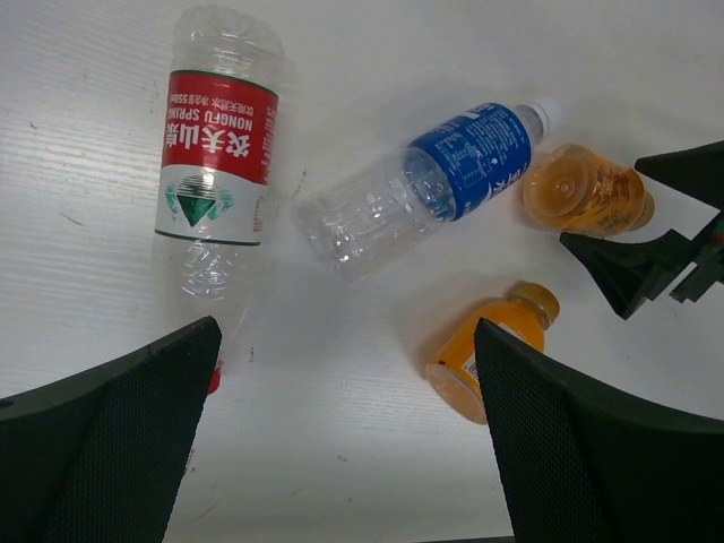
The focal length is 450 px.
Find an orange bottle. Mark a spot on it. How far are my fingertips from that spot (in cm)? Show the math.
Where the fingertips would meet: at (343, 325), depth ≈ 14.9 cm
Orange bottle: at (582, 192), depth ≈ 31.6 cm
Ahead = object depth − fingertip depth = 31.6 − 14.9 = 16.7 cm
Right of the fingertips ≈ 16.3 cm
Down from the fingertips ≈ -7.6 cm
Total distance = √(ahead² + right² + down²) = √(16.7² + 16.3² + (-7.6)²) = 24.5 cm
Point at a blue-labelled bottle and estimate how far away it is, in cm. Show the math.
Pixel: (360, 223)
Edges: (314, 248), (559, 114)
Span in pixels = √((559 − 314)² + (248 − 114)²) = 279 px
True span ≈ 20.5 cm
Distance = focal length × true span / span in pixels = 450 × 20.5 / 279 = 33.1 cm
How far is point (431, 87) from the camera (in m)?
0.33
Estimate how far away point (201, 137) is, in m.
0.24
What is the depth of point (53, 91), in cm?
26.1
